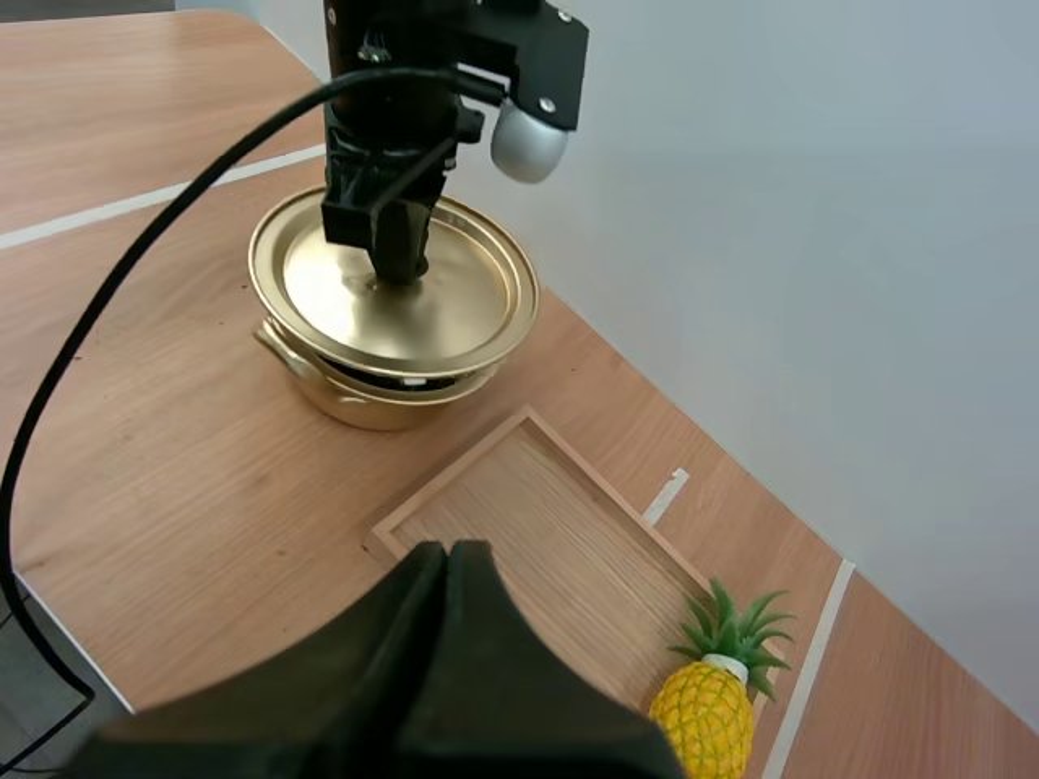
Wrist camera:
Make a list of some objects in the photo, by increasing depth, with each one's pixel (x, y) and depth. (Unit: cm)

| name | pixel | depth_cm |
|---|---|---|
| yellow toy pineapple | [705, 711] | 35.1 |
| gold metal pot | [341, 396] | 39.0 |
| wooden tray | [594, 581] | 43.5 |

